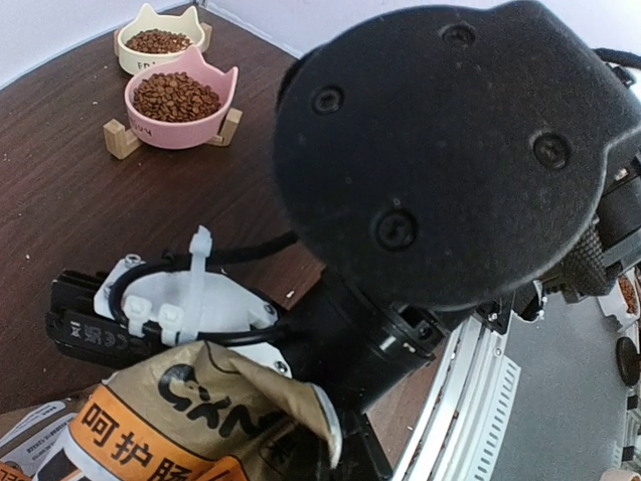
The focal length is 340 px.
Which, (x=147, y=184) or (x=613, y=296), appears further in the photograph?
(x=613, y=296)

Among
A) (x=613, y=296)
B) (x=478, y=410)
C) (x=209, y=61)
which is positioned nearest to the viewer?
(x=478, y=410)

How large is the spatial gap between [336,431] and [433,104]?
7.2 cm

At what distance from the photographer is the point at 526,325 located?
1.385ft

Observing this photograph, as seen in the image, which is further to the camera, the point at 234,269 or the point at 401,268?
the point at 234,269

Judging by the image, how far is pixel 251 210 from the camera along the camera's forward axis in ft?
1.183

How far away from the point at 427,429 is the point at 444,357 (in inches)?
3.38

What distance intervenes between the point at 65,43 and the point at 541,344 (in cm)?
90.8

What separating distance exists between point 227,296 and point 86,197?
29.0 cm

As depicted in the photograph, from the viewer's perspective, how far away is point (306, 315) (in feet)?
0.418

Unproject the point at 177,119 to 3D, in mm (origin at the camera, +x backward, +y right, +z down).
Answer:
(-339, -159, -135)

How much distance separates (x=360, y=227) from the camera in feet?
0.168

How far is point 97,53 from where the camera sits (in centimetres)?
40.0

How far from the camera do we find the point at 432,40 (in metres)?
0.053

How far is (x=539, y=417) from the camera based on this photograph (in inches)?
13.88

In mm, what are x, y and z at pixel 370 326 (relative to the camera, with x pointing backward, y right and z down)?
(-115, 18, 30)

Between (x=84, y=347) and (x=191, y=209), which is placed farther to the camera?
(x=191, y=209)

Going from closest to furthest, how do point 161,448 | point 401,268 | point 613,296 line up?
point 401,268
point 161,448
point 613,296

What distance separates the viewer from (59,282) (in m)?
0.098

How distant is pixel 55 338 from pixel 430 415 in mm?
340

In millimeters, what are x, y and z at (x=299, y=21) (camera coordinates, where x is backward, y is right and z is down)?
(-553, -42, -417)

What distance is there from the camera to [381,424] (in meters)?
0.293

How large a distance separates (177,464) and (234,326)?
0.162 feet
